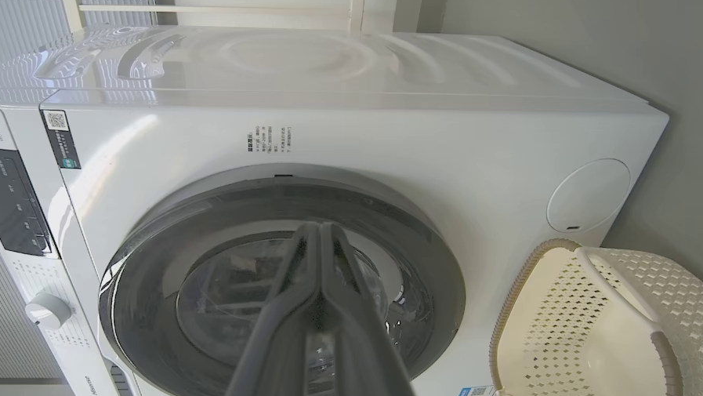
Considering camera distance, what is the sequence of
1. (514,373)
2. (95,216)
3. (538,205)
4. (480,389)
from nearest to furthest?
(95,216), (538,205), (514,373), (480,389)

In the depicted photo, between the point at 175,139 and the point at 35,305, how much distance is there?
1.047 ft

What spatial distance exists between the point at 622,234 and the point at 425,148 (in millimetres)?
301

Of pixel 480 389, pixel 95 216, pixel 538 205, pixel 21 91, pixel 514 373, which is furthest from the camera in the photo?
pixel 480 389

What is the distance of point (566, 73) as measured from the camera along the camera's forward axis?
0.514 meters

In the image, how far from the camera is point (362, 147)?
390 millimetres

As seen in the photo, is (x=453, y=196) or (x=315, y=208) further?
(x=453, y=196)

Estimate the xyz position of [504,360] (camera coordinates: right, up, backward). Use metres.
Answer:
(0.215, -0.229, -0.580)

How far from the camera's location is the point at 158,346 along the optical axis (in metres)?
0.474

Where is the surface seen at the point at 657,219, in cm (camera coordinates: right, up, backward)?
(35.0, -2.3, -46.9)

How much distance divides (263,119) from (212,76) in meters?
0.107

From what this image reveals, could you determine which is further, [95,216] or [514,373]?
[514,373]

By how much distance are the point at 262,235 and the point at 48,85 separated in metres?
0.272

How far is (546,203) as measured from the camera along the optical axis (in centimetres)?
46.7

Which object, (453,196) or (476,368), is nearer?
(453,196)

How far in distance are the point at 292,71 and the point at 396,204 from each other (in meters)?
0.199

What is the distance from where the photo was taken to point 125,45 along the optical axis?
0.489m

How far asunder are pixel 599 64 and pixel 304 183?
44.2cm

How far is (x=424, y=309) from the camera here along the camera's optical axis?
49.7 centimetres

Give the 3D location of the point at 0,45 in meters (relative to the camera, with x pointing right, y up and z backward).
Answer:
(-0.942, 0.408, -0.875)

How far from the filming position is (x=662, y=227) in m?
0.464

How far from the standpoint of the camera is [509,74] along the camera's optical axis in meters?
0.485

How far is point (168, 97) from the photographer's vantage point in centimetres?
35.5
